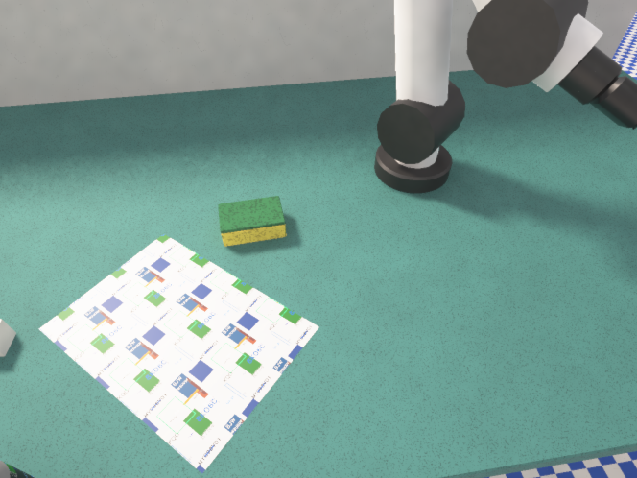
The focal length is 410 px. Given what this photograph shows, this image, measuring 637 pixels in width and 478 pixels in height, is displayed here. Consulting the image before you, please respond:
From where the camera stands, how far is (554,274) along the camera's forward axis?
1.936 feet

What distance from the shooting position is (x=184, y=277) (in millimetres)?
583

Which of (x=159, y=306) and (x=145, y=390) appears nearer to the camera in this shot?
(x=145, y=390)

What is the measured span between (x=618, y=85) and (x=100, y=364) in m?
0.68

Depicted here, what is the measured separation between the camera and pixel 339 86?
3.213 feet

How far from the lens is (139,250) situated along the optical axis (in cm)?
62.0

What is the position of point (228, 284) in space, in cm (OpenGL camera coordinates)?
(-12.7, -6.5, -57.5)

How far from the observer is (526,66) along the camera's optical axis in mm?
482

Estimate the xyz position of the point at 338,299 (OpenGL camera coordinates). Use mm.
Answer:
(26, -84, -558)

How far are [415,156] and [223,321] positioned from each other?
39.0 centimetres

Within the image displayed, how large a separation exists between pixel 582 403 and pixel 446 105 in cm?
44.4

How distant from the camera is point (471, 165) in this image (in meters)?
0.77

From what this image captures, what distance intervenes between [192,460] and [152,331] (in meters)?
0.17

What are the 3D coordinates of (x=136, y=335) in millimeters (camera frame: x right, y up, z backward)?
(-234, -124, -518)

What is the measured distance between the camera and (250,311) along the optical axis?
1.784ft

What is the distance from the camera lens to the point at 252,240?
0.63m

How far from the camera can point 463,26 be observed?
959 millimetres

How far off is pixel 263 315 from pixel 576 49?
1.575 ft

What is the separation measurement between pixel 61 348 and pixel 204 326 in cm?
17.6
